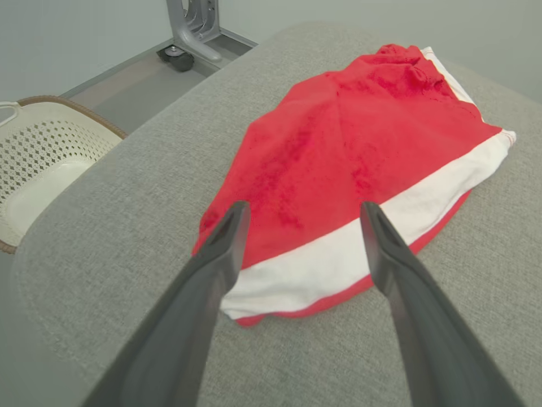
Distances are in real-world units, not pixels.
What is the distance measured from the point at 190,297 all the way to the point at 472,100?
0.333m

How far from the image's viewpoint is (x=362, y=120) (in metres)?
0.201

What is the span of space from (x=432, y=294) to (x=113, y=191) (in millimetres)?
214

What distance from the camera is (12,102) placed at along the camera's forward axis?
20.13 inches

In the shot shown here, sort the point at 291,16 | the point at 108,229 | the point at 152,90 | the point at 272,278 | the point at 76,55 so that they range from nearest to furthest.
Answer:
the point at 272,278 → the point at 108,229 → the point at 76,55 → the point at 291,16 → the point at 152,90

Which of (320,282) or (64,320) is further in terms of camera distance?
(64,320)

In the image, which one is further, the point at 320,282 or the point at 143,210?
the point at 143,210

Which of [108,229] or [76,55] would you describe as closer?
[108,229]

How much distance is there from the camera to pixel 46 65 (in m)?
0.560

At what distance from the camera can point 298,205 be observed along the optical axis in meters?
0.162

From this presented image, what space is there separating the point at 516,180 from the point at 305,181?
0.201 meters

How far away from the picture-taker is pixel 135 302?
0.553 ft

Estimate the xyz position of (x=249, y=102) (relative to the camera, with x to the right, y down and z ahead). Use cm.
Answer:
(-1.9, -9.6, 25.9)

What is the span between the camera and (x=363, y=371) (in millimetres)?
148

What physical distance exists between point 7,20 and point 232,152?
1.828ft

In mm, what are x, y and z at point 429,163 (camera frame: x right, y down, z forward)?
(112, -29, 184)

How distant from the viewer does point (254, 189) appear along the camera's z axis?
15.5 centimetres

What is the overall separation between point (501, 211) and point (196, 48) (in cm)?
81.8

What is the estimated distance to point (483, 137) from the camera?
216mm

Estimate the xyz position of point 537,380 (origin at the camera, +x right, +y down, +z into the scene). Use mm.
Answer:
(158, 106, 144)

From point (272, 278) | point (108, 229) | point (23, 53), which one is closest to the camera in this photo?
point (272, 278)

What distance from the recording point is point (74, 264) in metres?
0.183

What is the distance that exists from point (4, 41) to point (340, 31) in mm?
573
